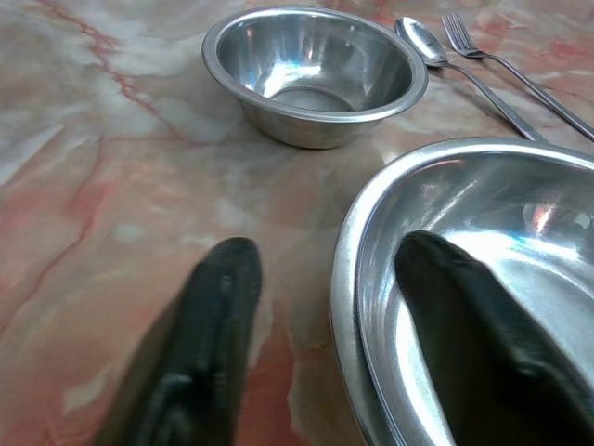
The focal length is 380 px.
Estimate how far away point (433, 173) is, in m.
0.15
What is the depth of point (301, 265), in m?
0.16
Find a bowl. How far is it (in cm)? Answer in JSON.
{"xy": [316, 74], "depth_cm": 23.5}
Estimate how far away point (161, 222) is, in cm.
17.2
